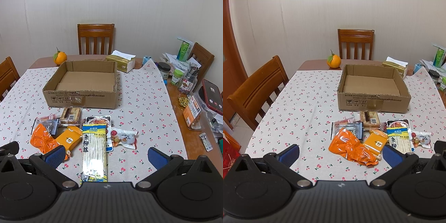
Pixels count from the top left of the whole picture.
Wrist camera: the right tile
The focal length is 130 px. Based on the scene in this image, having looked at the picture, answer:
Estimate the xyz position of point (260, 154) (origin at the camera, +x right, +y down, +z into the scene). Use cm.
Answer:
(-23.9, 13.4, 34.4)

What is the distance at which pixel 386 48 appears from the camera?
49.57 inches

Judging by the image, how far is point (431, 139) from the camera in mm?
332

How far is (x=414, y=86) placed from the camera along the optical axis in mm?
554

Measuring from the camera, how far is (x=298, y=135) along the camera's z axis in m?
0.393

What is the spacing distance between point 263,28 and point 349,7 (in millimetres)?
1103

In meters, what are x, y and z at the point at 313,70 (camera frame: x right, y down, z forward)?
(-0.123, -0.237, 0.711)

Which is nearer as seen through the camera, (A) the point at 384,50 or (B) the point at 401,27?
(B) the point at 401,27

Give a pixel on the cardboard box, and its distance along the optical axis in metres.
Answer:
[374,101], 0.405 metres

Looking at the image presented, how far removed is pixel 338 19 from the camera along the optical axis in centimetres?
112.3

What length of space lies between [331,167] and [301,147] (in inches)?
4.37

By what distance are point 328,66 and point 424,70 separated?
546mm

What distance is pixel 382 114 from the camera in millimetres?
431

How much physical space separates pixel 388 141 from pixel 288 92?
471mm

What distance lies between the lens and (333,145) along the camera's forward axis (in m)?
0.337

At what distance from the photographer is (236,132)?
1.411m

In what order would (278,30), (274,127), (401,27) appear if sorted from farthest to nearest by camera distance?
(278,30) > (401,27) > (274,127)

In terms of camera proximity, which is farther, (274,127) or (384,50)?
(384,50)

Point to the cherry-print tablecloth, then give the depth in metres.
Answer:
[308, 96], 0.539 metres
